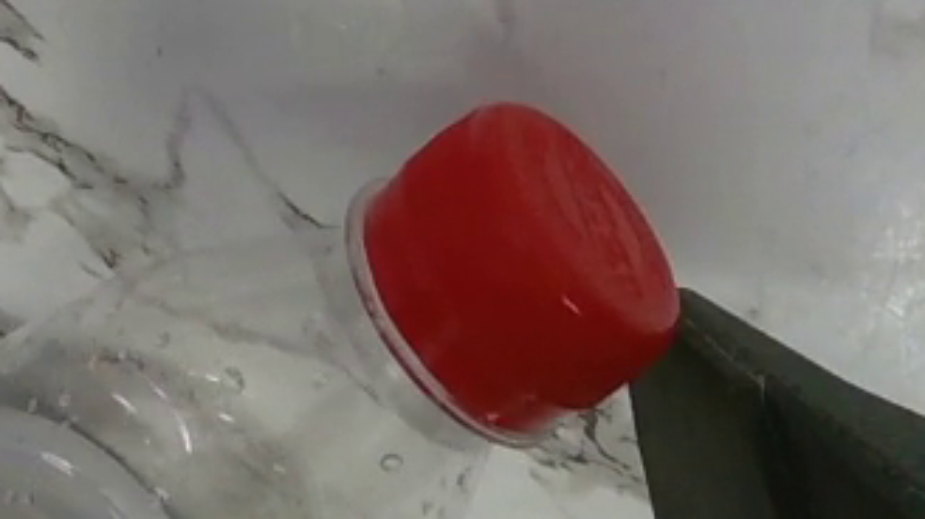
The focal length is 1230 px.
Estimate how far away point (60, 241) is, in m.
0.182
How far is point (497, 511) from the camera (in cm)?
18.4
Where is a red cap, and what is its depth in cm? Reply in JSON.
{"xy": [517, 260], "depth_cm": 12.1}
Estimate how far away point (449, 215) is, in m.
0.125
